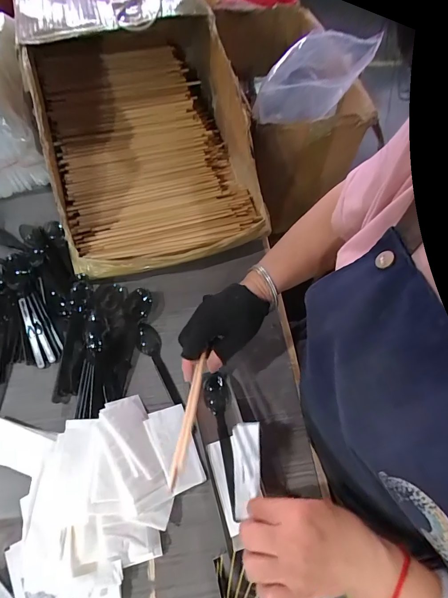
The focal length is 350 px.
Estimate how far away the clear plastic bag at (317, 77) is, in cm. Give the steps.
Edge pixels: (253, 118), (382, 33)
Physical span parallel to the image plane: about 29.8 cm
Span in pixels = sqrt((382 - 253)^2 + (118 - 33)^2) = 154 px
Distance = focal length * physical span / span in pixels = 350 * 29.8 / 154 = 67.7 cm
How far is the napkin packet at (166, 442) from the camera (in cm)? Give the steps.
Edge pixels: (161, 409), (188, 490)
Physical span parallel to the image plane: about 10.2 cm
Span in pixels = sqrt((188 - 161)^2 + (490 - 409)^2) = 85 px
Distance = focal length * physical span / span in pixels = 350 * 10.2 / 85 = 42.0 cm
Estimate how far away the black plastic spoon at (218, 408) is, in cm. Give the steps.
Edge pixels: (225, 375), (233, 518)
Physical span parallel to the image plane: about 17.4 cm
Span in pixels = sqrt((233 - 225)^2 + (518 - 375)^2) = 143 px
Distance = focal length * physical span / span in pixels = 350 * 17.4 / 143 = 42.6 cm
